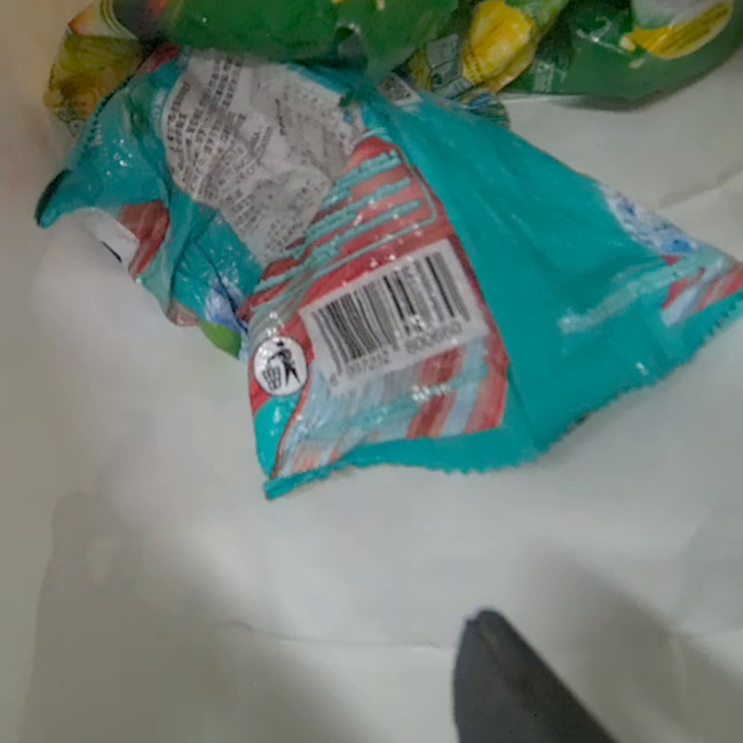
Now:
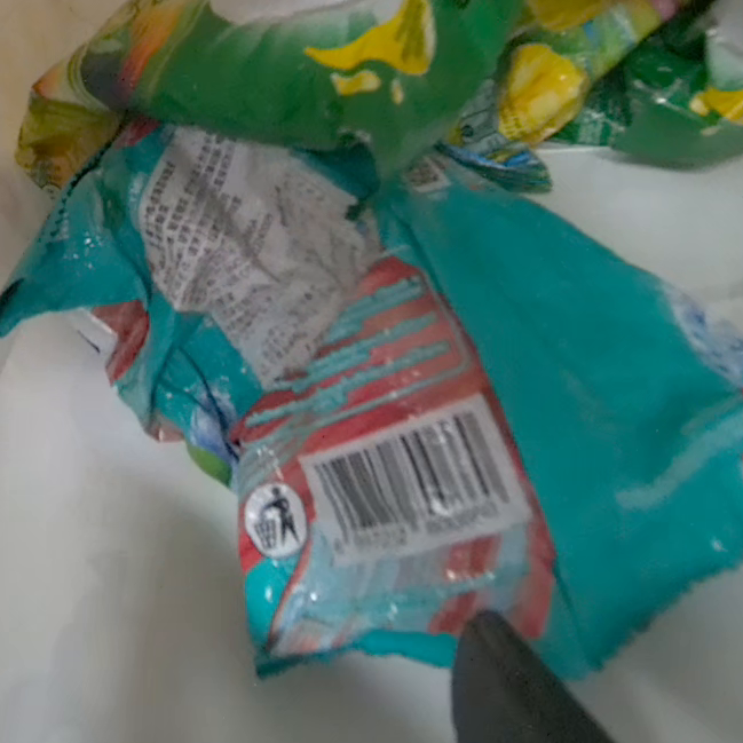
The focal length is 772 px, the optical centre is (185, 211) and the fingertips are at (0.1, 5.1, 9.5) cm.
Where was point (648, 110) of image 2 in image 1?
[586, 50]
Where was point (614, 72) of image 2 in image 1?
[558, 24]
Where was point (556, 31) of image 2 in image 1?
out of view
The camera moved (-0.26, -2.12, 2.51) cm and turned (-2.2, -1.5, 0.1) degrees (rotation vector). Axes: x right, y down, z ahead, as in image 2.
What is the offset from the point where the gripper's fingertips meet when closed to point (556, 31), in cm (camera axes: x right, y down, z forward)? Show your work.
Match in image 1: out of view, so can't triangulate
Estimated depth ~ 16.7 cm
Right of the camera ~ 8.0 cm
Down from the camera ~ -3.6 cm
Offset = (right, down, depth) - fingertips = (8.0, -3.6, 16.7) - (0.1, 5.1, 9.5) = (7.9, -8.7, 7.2) cm
Would the fingertips close on that exact spot? no
